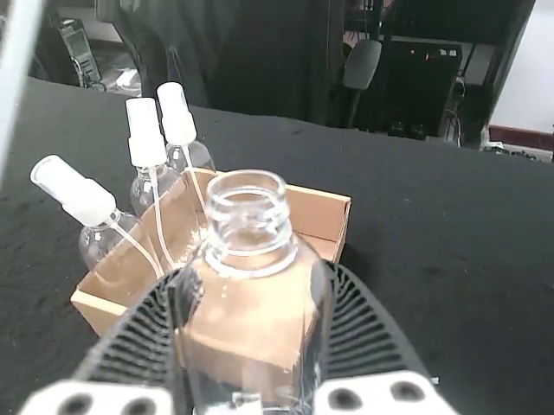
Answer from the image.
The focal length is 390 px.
pixel [206, 392] camera depth: 4.3 in.
pixel [437, 30] observed depth: 54.0 in.
pixel [212, 112] range from camera: 19.9 in.
camera depth of pixel [408, 151]: 16.3 in.
depth to pixel [473, 325]: 10.7 in.
direct distance pixel [522, 341]–pixel [408, 151]: 8.4 in.
